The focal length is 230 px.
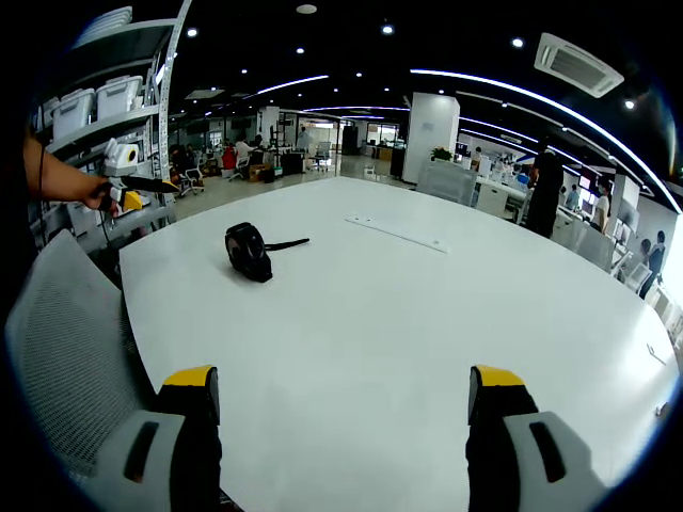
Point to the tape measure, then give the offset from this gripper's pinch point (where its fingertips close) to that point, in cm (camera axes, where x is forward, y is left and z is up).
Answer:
(247, 251), offset (21.2, 16.1, 8.4)

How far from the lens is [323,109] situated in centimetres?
536.9

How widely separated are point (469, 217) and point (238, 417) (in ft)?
3.051

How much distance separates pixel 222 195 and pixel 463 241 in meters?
3.973

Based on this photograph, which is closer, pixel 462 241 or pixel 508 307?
pixel 508 307

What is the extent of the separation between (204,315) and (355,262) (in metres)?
0.285

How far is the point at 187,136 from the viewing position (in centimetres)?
436.9

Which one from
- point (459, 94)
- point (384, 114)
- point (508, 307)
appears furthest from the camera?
point (384, 114)

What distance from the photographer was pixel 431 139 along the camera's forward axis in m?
4.636

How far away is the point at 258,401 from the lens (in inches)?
7.42

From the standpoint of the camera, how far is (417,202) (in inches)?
34.60

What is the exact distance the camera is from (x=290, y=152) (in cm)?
488.5

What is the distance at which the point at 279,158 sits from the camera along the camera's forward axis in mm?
4573

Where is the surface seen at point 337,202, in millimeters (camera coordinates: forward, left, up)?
(779, 26, 223)

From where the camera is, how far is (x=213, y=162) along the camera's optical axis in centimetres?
490.1

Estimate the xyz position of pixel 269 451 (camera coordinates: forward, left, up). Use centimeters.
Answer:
(14.4, 6.8, -16.9)

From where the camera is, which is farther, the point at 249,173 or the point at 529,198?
the point at 249,173

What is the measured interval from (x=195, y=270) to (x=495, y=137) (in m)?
7.401
